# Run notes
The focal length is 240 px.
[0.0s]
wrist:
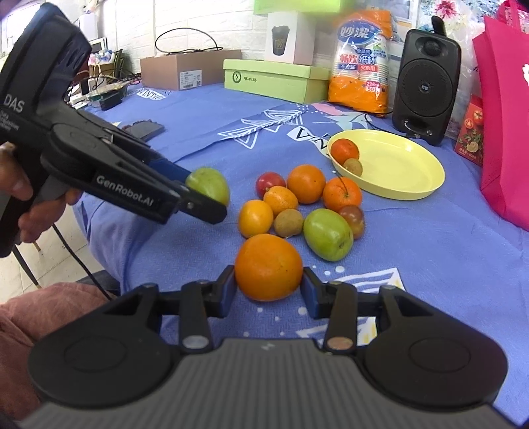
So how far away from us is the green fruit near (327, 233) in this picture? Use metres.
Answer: 0.183 m.
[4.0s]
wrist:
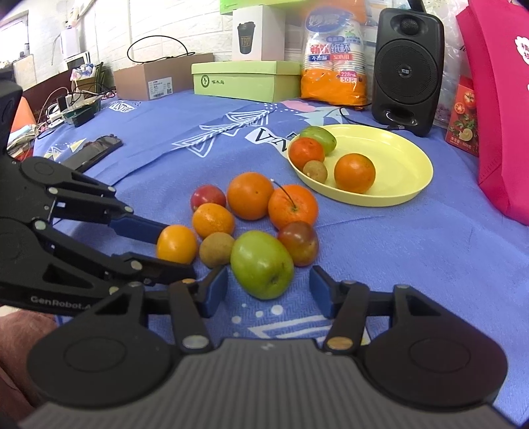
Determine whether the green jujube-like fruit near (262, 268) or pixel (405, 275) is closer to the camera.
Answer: The green jujube-like fruit near (262, 268) is nearer.
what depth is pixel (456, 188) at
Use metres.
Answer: Roughly 0.241 m.
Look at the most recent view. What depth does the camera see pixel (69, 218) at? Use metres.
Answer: Depth: 0.136 m.
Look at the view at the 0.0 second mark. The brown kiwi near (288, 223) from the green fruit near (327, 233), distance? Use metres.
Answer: About 0.040 m.
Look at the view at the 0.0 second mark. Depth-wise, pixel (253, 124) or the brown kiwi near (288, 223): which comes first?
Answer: The brown kiwi near (288, 223) sits closer.
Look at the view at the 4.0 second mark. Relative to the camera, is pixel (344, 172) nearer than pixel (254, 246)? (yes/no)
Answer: No
